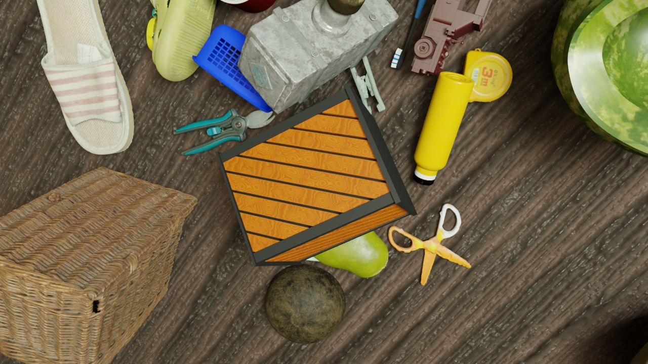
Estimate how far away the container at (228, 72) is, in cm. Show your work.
Opposite edges: (197, 54), (272, 110)
True size parallel to the image plane ≈ 11.8 cm
Apparent size = √((272 - 197)² + (110 - 54)²) = 94 px
Focal length ≈ 460 px
Distance = focal length × true size / apparent size = 460 × 11.8 / 94 = 57.7 cm
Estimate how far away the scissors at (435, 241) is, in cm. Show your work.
Opposite edges: (390, 243), (460, 214)
True size parallel to the image plane ≈ 10.6 cm
Apparent size = √((460 - 390)² + (243 - 214)²) = 76 px
Distance = focal length × true size / apparent size = 460 × 10.6 / 76 = 64.2 cm
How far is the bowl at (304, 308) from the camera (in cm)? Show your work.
Opposite edges: (264, 303), (345, 303)
True size parallel to the image plane ≈ 11.7 cm
Apparent size = 345 - 264 = 81 px
Distance = focal length × true size / apparent size = 460 × 11.7 / 81 = 66.4 cm
